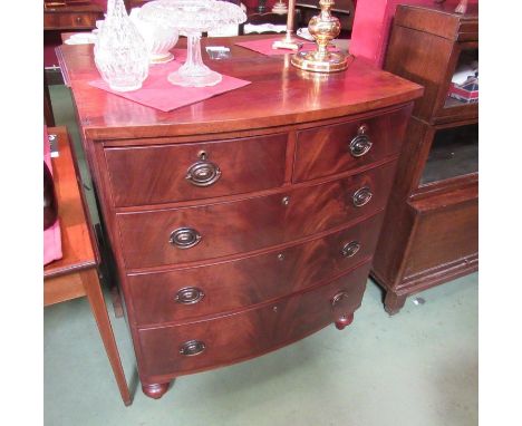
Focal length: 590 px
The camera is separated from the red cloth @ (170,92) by 1.67 metres.
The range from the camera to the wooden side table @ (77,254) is 1.67 metres.
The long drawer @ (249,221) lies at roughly 1.75 metres from the camera.
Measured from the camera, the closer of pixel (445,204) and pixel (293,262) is pixel (293,262).
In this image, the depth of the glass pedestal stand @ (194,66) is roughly 1.77 metres.
